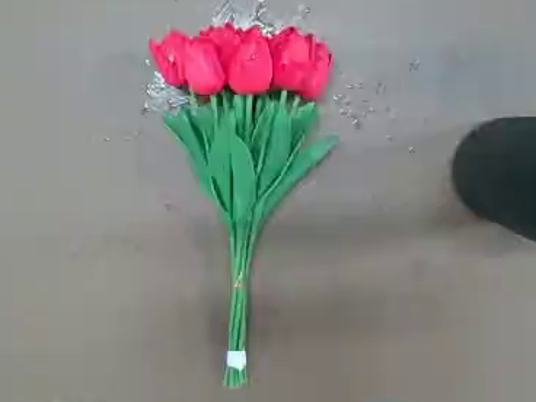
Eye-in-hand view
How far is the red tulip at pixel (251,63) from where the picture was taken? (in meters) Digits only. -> 0.469
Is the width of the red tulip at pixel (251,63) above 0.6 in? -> yep
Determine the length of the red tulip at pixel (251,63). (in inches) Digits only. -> 2.2
